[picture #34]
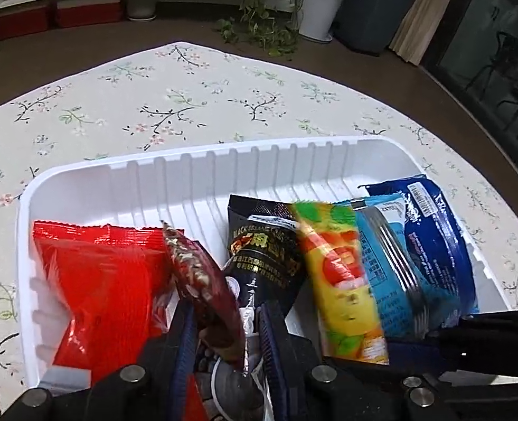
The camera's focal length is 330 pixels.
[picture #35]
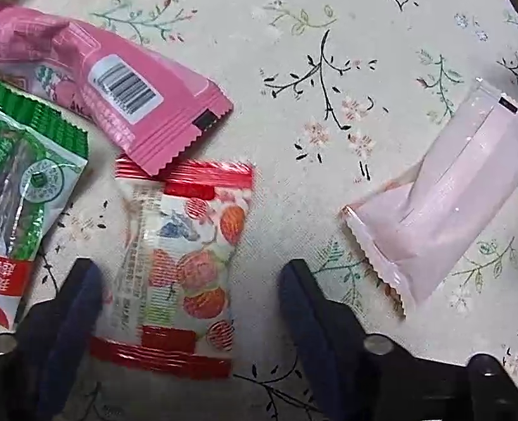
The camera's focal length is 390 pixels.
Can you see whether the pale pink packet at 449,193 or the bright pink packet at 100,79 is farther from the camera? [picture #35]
The pale pink packet
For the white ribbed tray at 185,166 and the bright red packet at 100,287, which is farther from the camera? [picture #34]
The white ribbed tray
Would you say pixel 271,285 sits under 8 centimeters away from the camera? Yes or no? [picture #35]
No
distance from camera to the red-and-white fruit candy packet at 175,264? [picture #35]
13.0 centimeters
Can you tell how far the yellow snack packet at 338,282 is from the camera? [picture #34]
14.7 centimeters
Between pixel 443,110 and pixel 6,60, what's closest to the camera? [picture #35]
Pixel 6,60
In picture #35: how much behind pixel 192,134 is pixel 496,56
6.5 centimeters
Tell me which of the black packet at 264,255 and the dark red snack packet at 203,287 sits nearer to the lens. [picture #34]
The dark red snack packet
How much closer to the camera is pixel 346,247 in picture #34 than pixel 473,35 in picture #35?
3.9 centimeters
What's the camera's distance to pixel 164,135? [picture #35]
12.6 centimeters
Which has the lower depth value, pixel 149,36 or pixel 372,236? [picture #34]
Pixel 372,236
